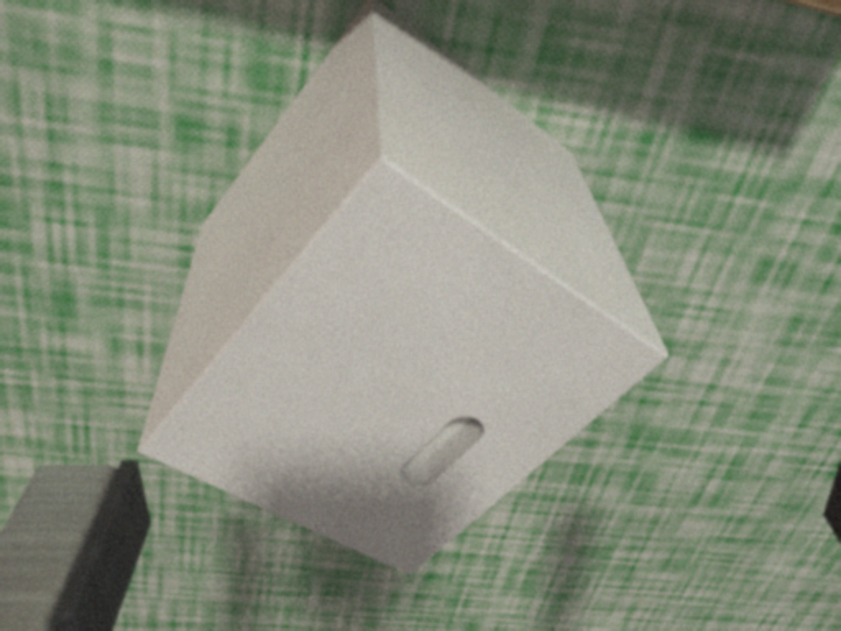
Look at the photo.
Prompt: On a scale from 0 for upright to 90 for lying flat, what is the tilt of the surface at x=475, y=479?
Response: 90 degrees

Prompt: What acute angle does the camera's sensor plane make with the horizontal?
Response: 36 degrees

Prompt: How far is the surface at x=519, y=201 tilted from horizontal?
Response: 90 degrees

